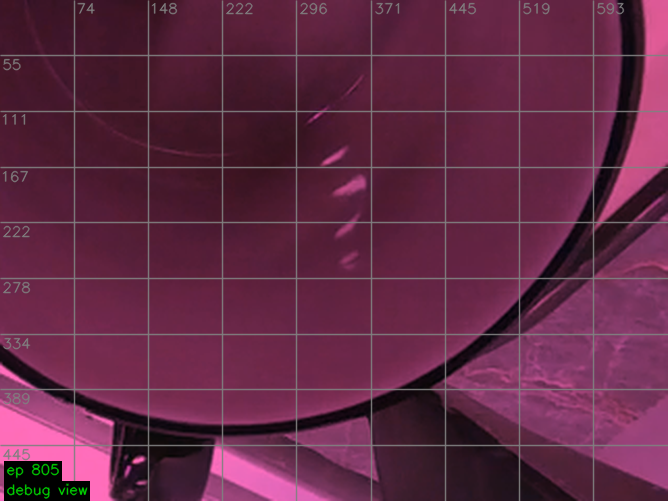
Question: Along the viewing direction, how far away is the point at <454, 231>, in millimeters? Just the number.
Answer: 139

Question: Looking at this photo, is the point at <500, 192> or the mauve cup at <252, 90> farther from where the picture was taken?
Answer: mauve cup at <252, 90>

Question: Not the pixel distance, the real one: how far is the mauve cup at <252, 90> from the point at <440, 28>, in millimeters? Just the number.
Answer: 42

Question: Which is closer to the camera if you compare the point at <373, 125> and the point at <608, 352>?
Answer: point at <373, 125>

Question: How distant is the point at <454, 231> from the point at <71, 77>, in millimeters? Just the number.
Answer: 86

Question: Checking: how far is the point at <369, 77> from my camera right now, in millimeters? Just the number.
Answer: 178

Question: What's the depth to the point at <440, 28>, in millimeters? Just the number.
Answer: 159

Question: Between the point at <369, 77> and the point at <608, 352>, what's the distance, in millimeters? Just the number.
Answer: 118

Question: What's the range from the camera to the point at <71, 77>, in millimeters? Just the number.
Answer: 177

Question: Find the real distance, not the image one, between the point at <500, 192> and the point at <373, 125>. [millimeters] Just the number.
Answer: 41

